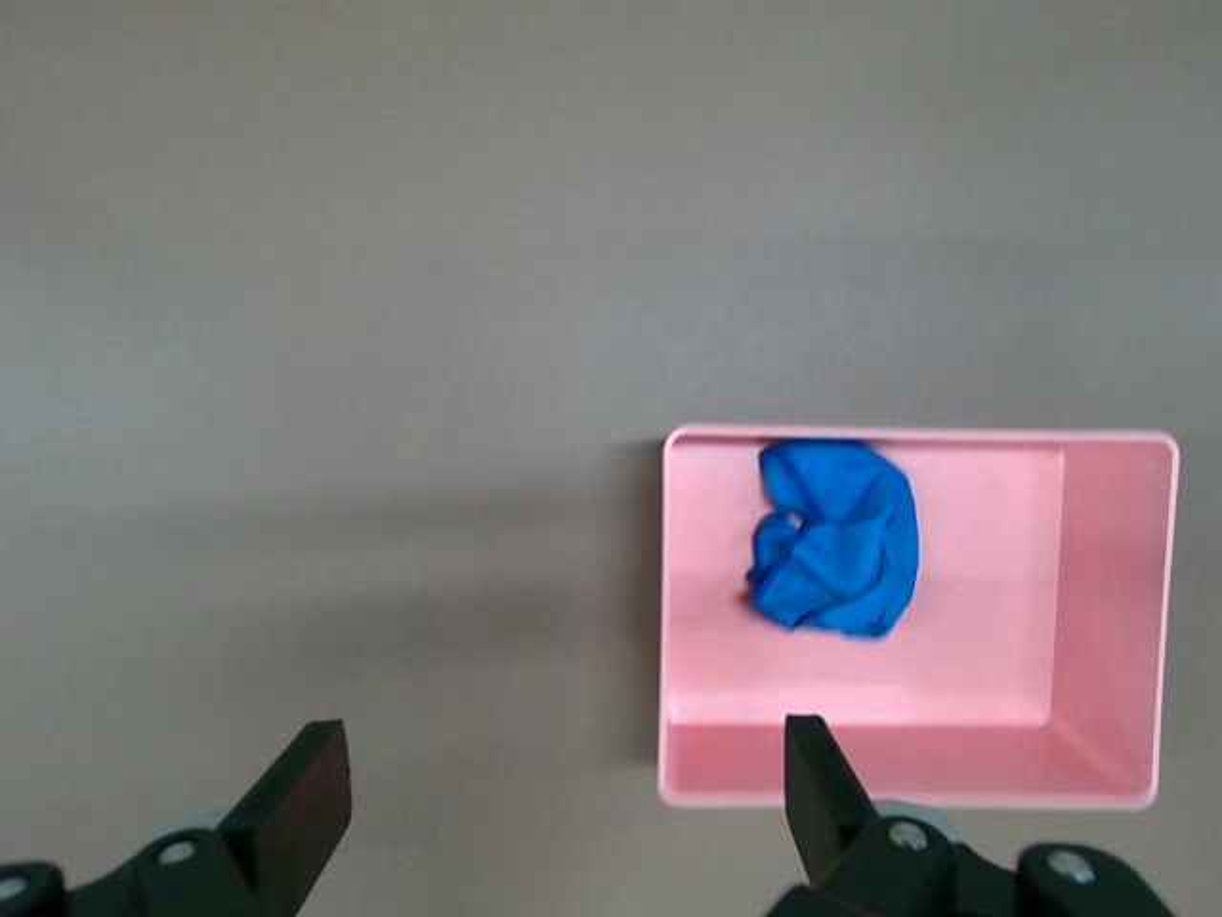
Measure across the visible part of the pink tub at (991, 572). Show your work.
Physical size ≈ 26.0 cm
Edge pixels: (914, 801), (920, 432)
Size in the image = √((920 - 914)² + (801 - 432)²) = 369 px
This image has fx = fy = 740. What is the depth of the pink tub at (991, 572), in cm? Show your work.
Distance = focal length × physical size / size in the image = 740 × 26.0 / 369 = 52.1 cm
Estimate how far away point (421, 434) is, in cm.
55.9
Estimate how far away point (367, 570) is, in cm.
56.8
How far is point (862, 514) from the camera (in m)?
0.535
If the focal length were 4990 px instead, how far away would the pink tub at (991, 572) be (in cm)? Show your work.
Distance = focal length × physical size / size in the image = 4990 × 26.0 / 369 = 351.6 cm
